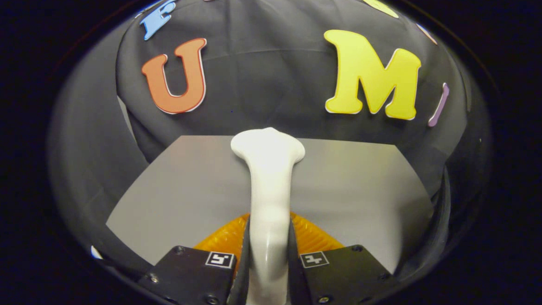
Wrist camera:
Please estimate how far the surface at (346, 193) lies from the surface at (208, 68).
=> 42.6 cm.
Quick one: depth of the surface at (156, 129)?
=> 41.7 cm.
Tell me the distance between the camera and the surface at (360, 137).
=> 40.0 cm.
